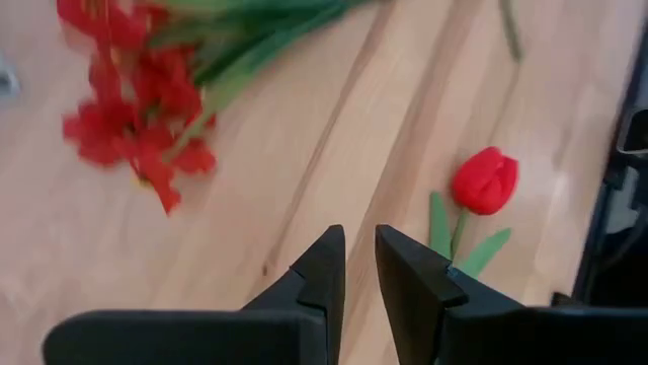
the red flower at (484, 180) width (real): 3.6cm
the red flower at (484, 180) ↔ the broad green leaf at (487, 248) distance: 5.7cm
